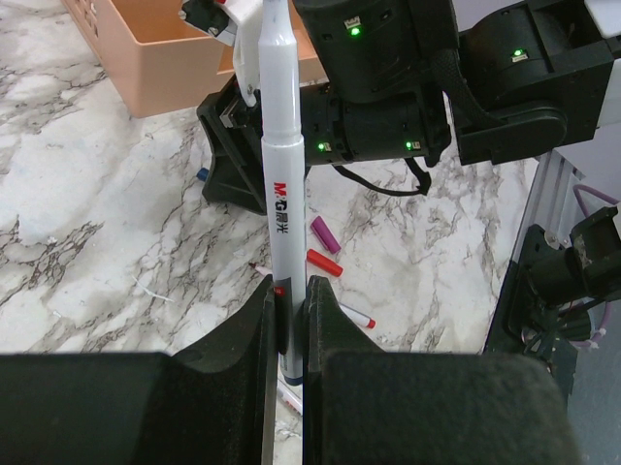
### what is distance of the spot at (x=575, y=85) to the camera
The spot at (x=575, y=85) has a depth from the camera of 18.9 centimetres.

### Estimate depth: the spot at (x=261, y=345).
The picture puts the spot at (x=261, y=345) at a depth of 8.9 centimetres.

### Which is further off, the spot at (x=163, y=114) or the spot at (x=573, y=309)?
Of the spot at (x=163, y=114) and the spot at (x=573, y=309), the more remote from the camera is the spot at (x=573, y=309).

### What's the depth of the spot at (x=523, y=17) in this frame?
In this image, the depth of the spot at (x=523, y=17) is roughly 20.7 centimetres.

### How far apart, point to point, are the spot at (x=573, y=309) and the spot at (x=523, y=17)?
distance from the spot at (x=573, y=309) to the spot at (x=523, y=17) is roughly 42.3 centimetres

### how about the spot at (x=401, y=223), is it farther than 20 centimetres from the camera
yes

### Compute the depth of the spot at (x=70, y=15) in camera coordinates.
The distance from the camera to the spot at (x=70, y=15) is 38.7 centimetres.

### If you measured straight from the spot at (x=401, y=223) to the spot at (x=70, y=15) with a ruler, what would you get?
Between the spot at (x=401, y=223) and the spot at (x=70, y=15), the distance is 41.8 centimetres.

